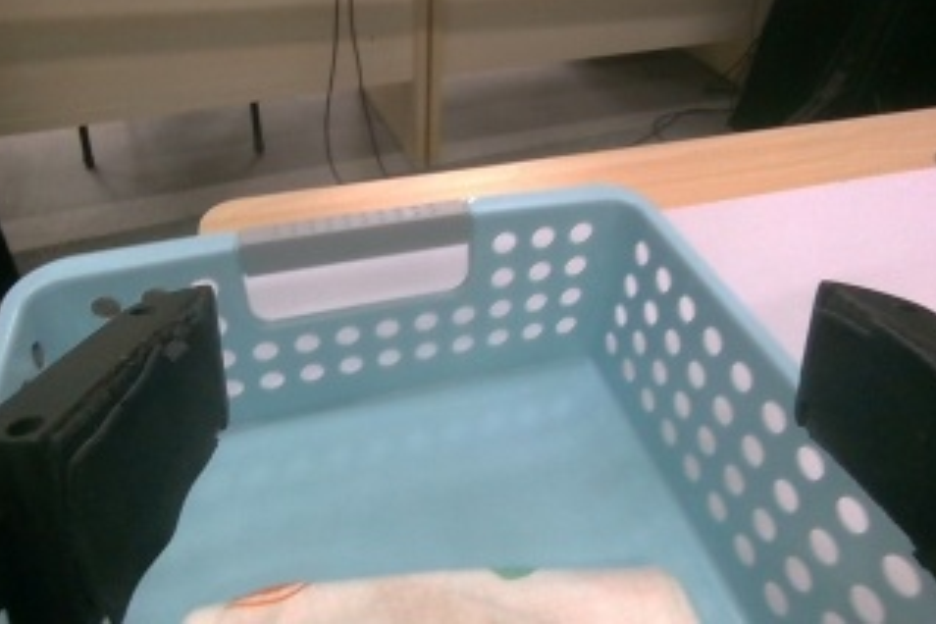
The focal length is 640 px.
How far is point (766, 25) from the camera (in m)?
1.43
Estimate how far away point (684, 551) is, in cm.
21.8
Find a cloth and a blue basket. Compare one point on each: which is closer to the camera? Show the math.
Cloth: pixel (637, 596), depth ~ 18.9 cm
Blue basket: pixel (510, 384), depth ~ 26.8 cm
Comparison: 18.9 < 26.8
Answer: cloth
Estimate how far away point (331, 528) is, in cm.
22.1
